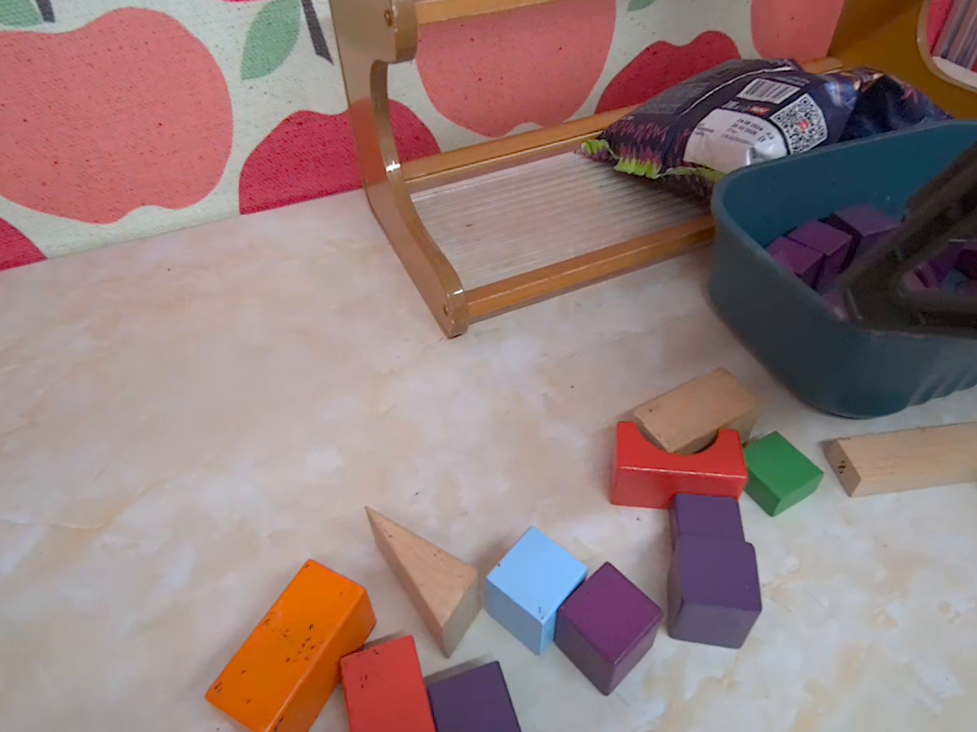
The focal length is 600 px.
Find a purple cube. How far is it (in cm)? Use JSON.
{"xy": [610, 621], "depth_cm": 22.7}
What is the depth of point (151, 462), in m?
0.320
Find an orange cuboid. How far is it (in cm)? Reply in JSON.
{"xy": [274, 683], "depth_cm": 21.5}
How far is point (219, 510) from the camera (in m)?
0.300
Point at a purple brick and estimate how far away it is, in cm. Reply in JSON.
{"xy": [712, 586], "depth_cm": 23.7}
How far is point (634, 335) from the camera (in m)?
0.377
